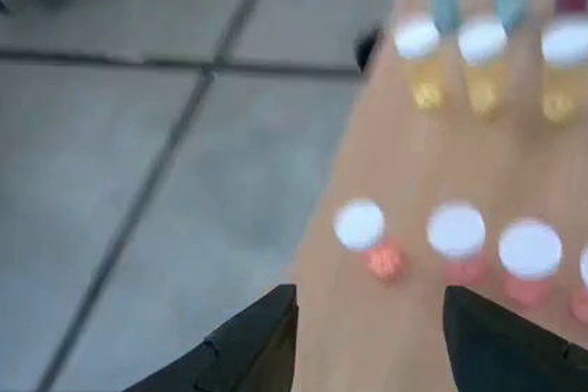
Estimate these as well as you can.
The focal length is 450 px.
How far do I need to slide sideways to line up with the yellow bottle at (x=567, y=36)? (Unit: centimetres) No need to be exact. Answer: 11 cm to the right
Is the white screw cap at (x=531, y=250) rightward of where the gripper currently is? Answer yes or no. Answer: yes
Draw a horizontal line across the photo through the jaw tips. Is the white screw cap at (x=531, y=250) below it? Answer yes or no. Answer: no
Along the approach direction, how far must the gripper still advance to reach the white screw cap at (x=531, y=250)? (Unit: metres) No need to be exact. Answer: 0.09 m
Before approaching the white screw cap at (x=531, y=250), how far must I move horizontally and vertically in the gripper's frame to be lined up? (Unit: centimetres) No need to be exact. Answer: 8 cm to the right and 2 cm down
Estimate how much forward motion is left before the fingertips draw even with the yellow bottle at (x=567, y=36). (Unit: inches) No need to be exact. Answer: 7 in
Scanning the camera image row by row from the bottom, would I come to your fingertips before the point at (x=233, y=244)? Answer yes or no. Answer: yes
